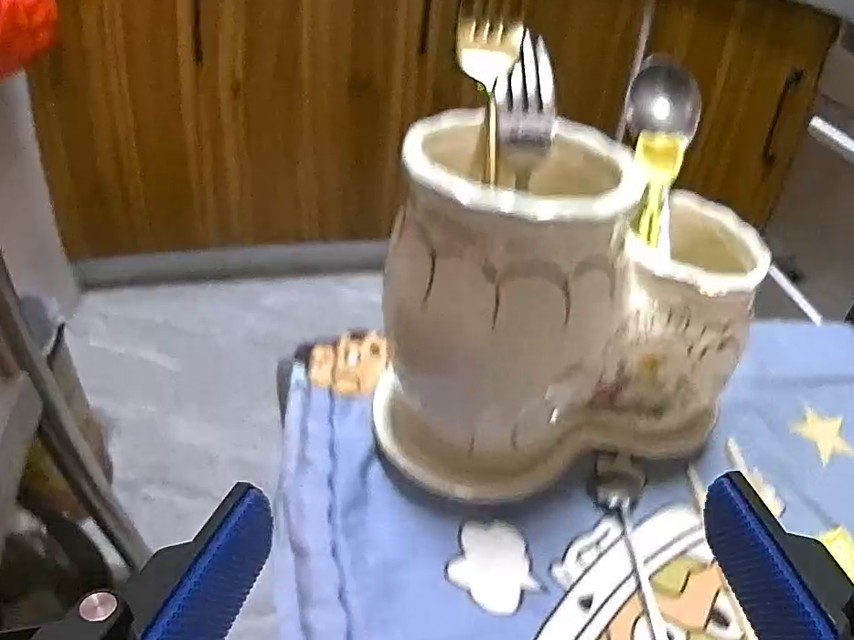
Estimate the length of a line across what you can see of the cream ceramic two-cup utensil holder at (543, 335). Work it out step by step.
Real span: about 15.3 cm
Edge pixels: (545, 487), (597, 131)
Span in the image = sqrt((597 - 545)^2 + (487 - 131)^2) = 360 px
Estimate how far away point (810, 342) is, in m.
0.388
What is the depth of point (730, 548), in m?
0.099
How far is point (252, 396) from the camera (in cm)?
92.0
